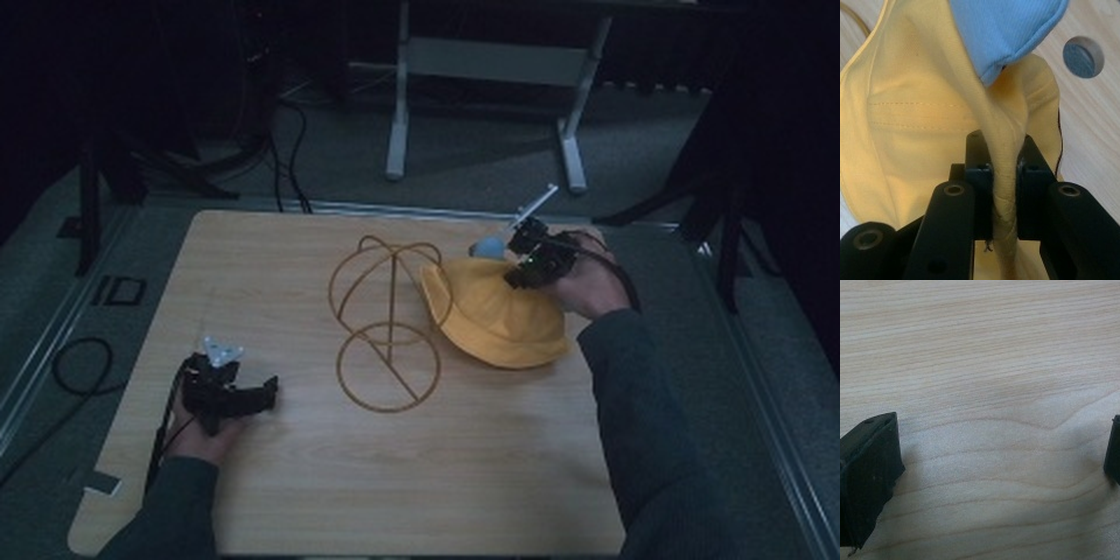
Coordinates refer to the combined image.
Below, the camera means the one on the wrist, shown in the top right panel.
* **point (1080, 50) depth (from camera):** 29 cm
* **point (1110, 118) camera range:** 28 cm
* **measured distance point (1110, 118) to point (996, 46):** 24 cm
